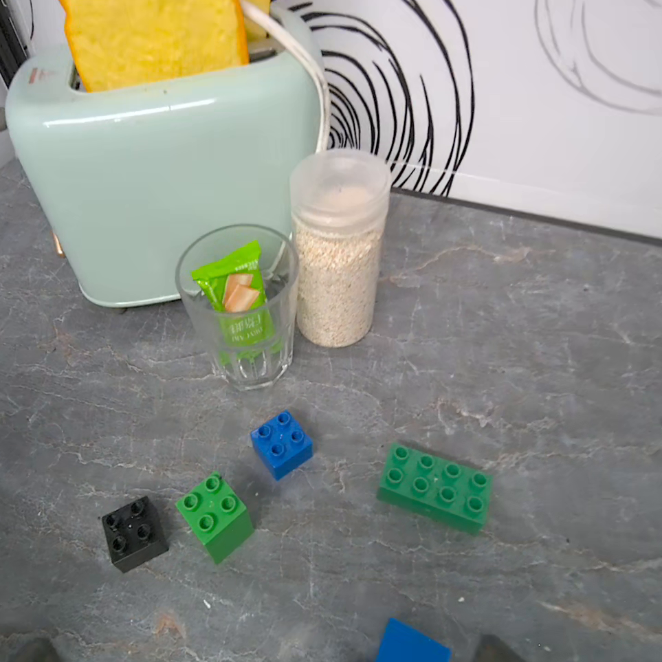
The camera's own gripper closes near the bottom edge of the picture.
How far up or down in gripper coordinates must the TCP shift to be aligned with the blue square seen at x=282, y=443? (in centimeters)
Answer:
down 7.7 cm
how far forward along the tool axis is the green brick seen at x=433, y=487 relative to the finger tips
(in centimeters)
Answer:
17.2 cm
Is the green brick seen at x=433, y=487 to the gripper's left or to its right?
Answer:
right
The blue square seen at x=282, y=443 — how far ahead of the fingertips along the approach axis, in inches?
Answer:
7.9 in
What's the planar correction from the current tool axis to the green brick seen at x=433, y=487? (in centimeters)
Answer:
right 10.2 cm and down 8.9 cm
